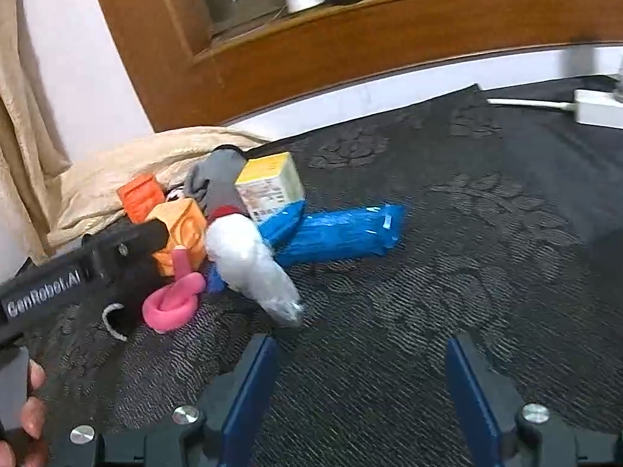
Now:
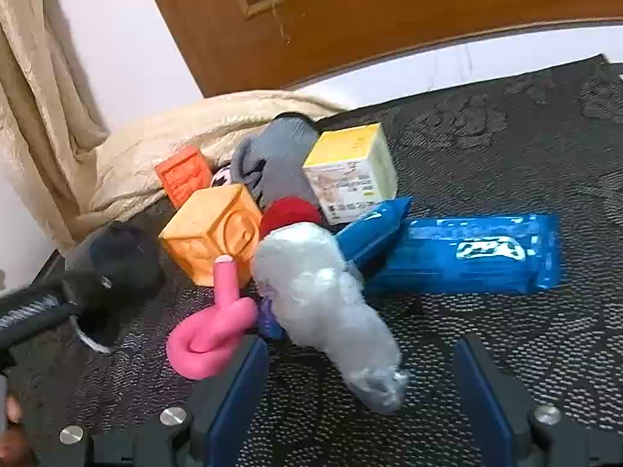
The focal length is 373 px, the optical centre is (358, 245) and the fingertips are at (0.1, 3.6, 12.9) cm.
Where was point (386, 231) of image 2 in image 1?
[290, 221]
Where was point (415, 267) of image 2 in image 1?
[308, 243]
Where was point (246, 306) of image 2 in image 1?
[196, 277]
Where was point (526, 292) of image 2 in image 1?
[382, 254]
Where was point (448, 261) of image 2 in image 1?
[329, 237]
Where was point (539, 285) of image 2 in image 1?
[387, 247]
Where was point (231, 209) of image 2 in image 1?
[185, 216]
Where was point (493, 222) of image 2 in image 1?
[360, 211]
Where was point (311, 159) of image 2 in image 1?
[241, 178]
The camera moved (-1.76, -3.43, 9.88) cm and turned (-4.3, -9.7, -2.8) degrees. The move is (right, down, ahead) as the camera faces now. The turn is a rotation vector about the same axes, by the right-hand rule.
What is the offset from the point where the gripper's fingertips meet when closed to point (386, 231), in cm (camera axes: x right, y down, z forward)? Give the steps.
Same point in image 1: (290, 221)
Lens distortion: small
With the camera's turn undone = (290, 221) rotated by (4.3, 9.7, 2.8) degrees = (356, 192)
Shift in y = 192 - 231 = -39 px
Pixels from centre = 192 - 245 = -53 px
Depth = (focal length * move down - pixels from centre * move ahead) / shift = (373 * (-3.43) - (-53) * 9.88) / (-39) = (-1279.39 - (-523.64)) / (-39) = -755.75 / (-39) = 19.4 cm
Right of the camera = (x - centre x) * depth / focal length = (386 - 358) * 19.4 / 373 = 1.5 cm
Down from the camera = (y - centre y) * depth / focal length = (231 - 245) * 19.4 / 373 = -0.7 cm
Offset = (right, down, depth) - fingertips = (1.5, -0.7, 19.4) - (0.1, 3.6, 12.9) = (1.4, -4.3, 6.5) cm
Would the fingertips close on that exact spot? no
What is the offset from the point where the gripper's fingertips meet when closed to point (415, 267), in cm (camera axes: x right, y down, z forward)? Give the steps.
Same point in image 1: (308, 243)
Lens distortion: small
With the camera's turn undone = (308, 243) rotated by (4.3, 9.7, 2.8) degrees = (372, 214)
Shift in y = 214 - 267 = -53 px
Pixels from centre = 214 - 245 = -31 px
Depth = (focal length * move down - pixels from centre * move ahead) / shift = (373 * (-3.43) - (-31) * 9.88) / (-53) = (-1279.39 - (-306.28)) / (-53) = -973.11 / (-53) = 18.4 cm
Right of the camera = (x - centre x) * depth / focal length = (415 - 358) * 18.4 / 373 = 2.8 cm
Down from the camera = (y - centre y) * depth / focal length = (267 - 245) * 18.4 / 373 = 1.1 cm
Offset = (right, down, depth) - fingertips = (2.8, 1.1, 18.4) - (0.1, 3.6, 12.9) = (2.7, -2.5, 5.5) cm
Would the fingertips close on that exact spot? no
